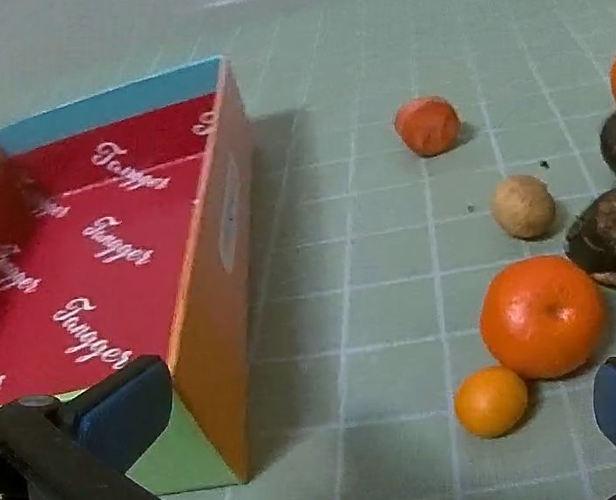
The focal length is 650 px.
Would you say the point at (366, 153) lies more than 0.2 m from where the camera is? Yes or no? yes
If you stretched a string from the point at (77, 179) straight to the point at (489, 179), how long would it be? Best guess: 0.256 m.
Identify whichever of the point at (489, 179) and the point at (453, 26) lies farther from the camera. Looks like the point at (453, 26).
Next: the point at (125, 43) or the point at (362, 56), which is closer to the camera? The point at (362, 56) is nearer the lens.
